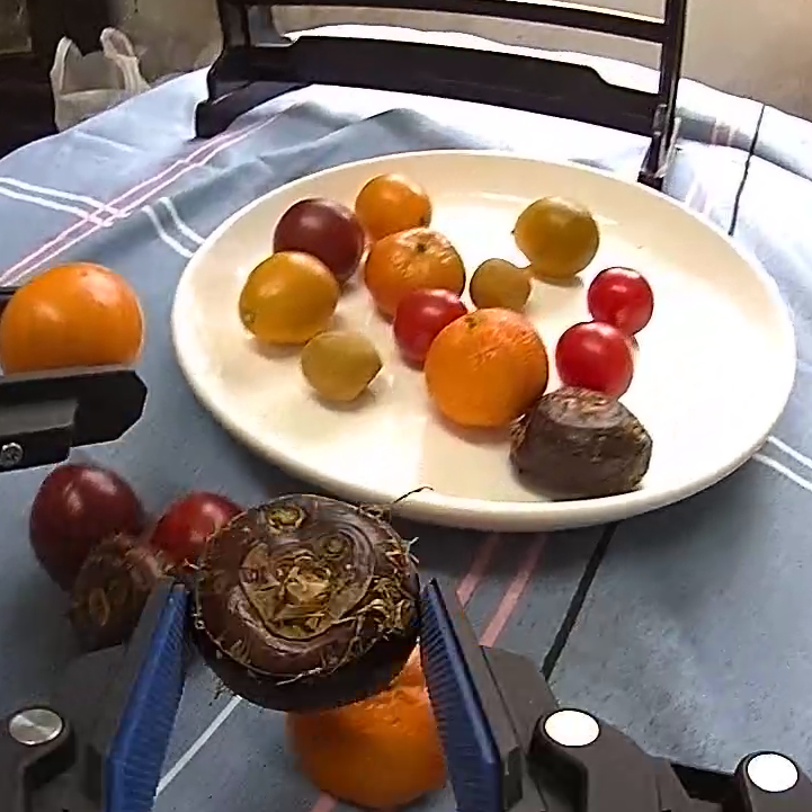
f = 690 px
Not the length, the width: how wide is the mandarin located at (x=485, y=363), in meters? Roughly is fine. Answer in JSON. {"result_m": 0.04}
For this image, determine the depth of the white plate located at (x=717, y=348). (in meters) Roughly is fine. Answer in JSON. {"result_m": 0.25}
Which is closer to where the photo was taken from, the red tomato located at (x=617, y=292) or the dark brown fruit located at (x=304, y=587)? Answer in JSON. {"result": "dark brown fruit"}
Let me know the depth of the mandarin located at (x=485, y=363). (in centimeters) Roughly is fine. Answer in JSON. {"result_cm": 22}
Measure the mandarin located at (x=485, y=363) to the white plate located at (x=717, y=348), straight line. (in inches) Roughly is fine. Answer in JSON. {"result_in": 5}
